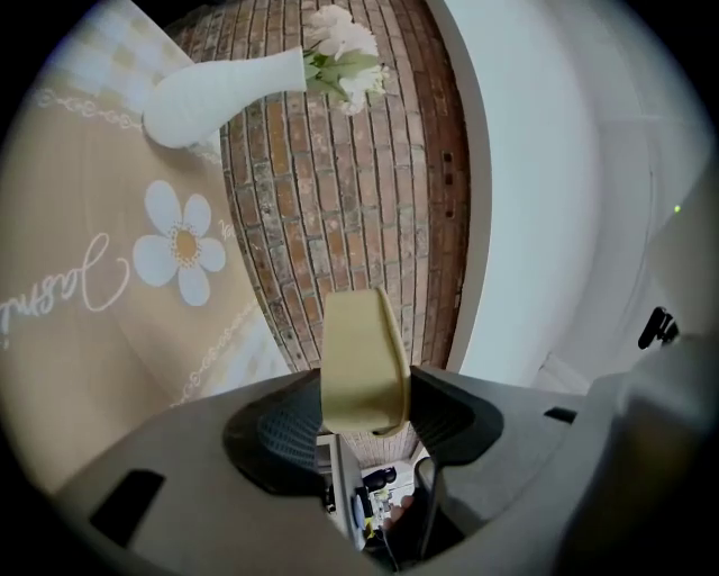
Q1. The brick wall at (327, 204) closer than 110 cm to the lens? (Y/N)
A1. Y.

Q2. Looking at this photo, what's the depth of pixel (315, 141)?
A2. Approximately 38.8 cm.

Q3. Pixel (370, 305) is how far from the camera?
A3. Approximately 11.4 cm.

Q4. Give the 3D distance separating pixel (327, 186) and the brick wall at (327, 204).
A4. Approximately 5.3 cm.

